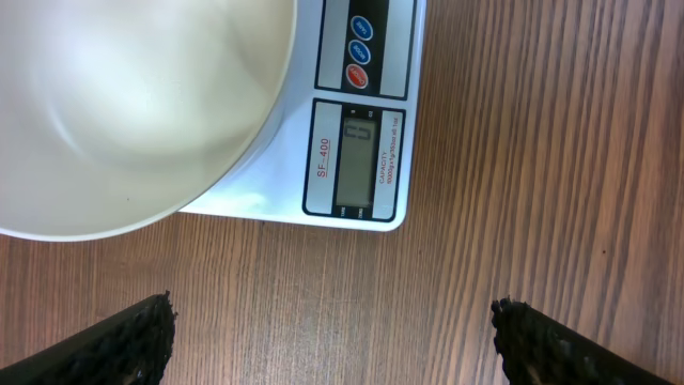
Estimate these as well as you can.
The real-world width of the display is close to 2.1 centimetres.
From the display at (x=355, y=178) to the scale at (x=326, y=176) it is 1.7 centimetres.
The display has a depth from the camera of 20.4 centimetres.
